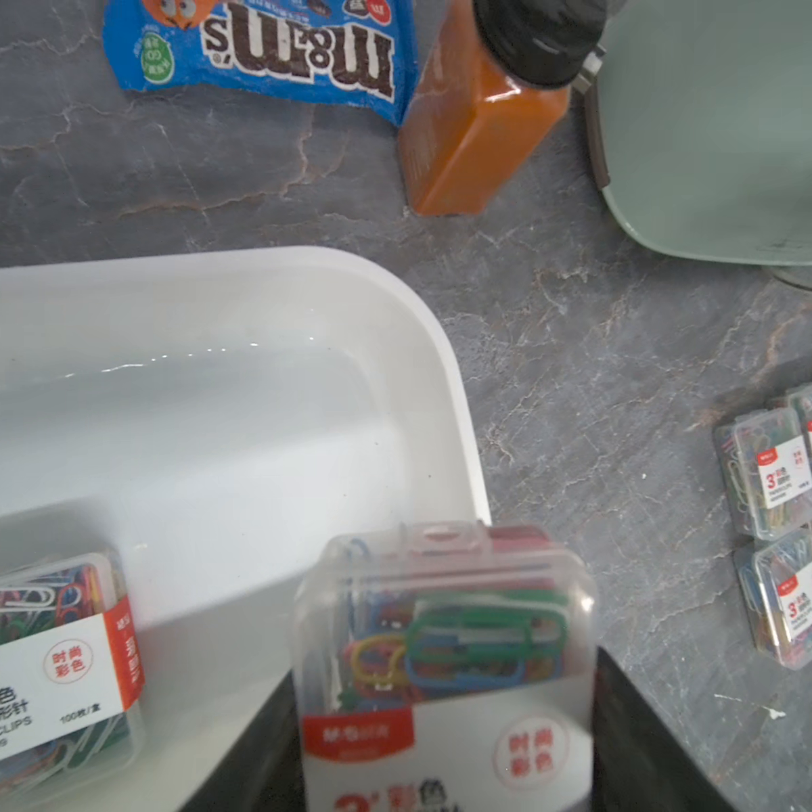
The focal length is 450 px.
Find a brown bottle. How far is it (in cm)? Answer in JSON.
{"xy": [507, 55], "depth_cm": 14.5}
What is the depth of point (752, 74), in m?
0.181
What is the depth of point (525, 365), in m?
0.251
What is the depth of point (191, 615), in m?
0.184
